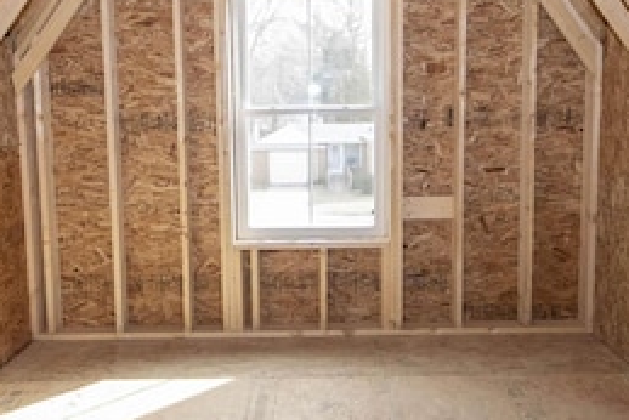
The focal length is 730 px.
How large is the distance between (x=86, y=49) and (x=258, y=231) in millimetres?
1668

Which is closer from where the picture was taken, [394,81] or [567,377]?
[567,377]

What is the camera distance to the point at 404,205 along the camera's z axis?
494 centimetres

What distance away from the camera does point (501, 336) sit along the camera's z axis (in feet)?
16.0

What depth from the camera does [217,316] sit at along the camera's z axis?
514 cm

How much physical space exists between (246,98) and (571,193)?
231cm

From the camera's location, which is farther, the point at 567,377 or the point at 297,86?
the point at 297,86

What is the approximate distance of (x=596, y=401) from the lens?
367 centimetres

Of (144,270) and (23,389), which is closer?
(23,389)

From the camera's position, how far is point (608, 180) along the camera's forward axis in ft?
15.0

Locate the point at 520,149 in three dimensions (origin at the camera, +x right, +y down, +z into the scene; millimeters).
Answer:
(1403, -414, 4885)

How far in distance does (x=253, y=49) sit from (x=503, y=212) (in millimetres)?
2025

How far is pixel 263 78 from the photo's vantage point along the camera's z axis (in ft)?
15.9

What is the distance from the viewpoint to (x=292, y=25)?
4817 mm

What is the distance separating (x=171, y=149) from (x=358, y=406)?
7.28 feet

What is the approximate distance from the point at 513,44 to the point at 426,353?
2113 mm

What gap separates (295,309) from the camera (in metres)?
5.12

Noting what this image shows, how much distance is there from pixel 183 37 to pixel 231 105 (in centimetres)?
55

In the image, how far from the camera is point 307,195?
5018 millimetres

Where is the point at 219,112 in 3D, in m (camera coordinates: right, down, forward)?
(-0.62, -0.65, 4.83)

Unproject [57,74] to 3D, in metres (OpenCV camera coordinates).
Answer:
(-1.70, -0.91, 4.87)
